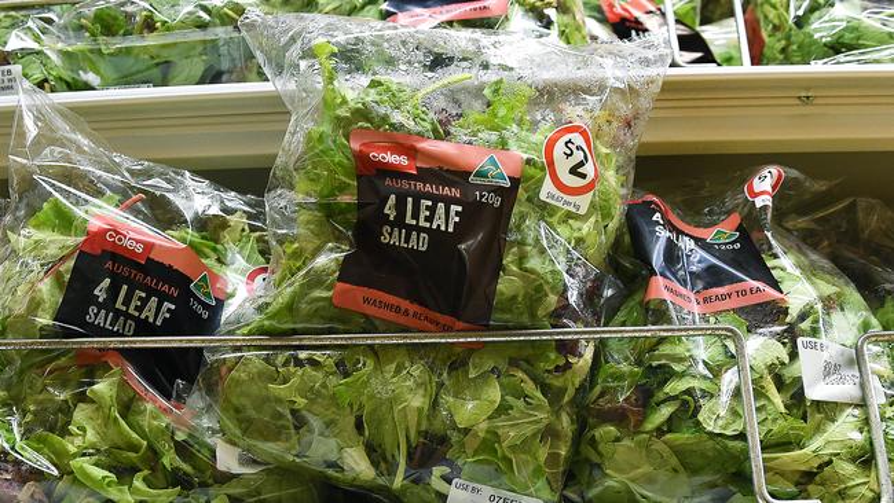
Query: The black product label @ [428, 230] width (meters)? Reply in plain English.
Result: The real-world width of the black product label @ [428, 230] is close to 0.085 meters.
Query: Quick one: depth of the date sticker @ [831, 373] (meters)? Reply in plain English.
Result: From the viewpoint of this photo, the date sticker @ [831, 373] is 0.860 meters away.
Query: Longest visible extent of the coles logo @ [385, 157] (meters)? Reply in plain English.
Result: Lengthwise, the coles logo @ [385, 157] comes in at around 0.033 meters.
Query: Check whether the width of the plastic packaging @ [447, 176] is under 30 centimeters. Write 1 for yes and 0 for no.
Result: 1
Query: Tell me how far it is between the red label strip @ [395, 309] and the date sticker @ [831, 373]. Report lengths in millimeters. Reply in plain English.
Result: In the real scene, the red label strip @ [395, 309] and the date sticker @ [831, 373] are separated by 255 millimeters, point to point.
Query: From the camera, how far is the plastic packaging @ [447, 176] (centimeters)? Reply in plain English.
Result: In this image, the depth of the plastic packaging @ [447, 176] is roughly 84.0 centimeters.
